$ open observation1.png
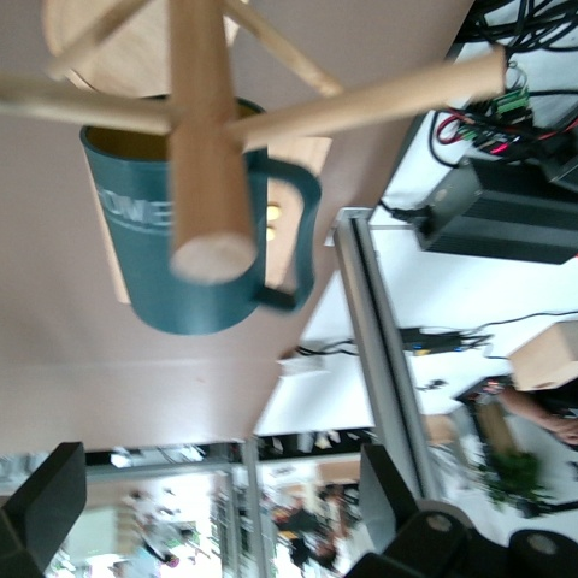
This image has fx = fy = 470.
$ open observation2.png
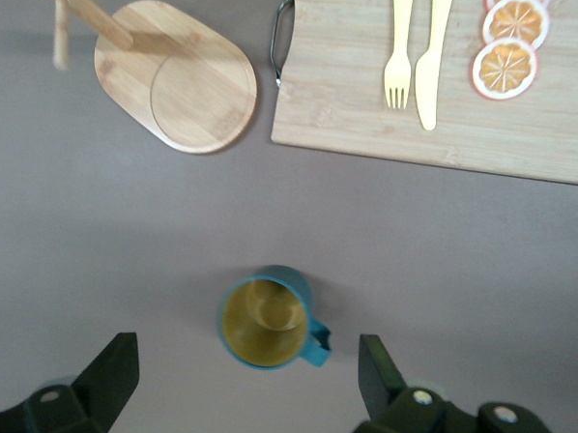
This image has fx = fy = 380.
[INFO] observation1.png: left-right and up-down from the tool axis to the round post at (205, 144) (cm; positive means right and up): +0, +11
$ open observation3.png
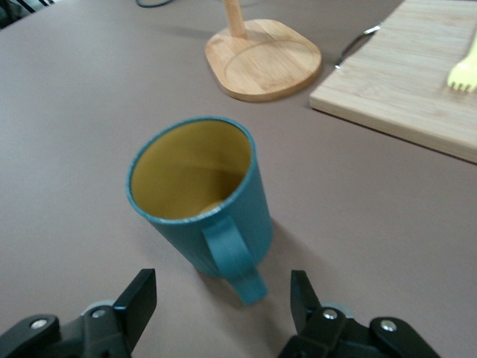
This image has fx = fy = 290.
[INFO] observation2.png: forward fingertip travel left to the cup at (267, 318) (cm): 23
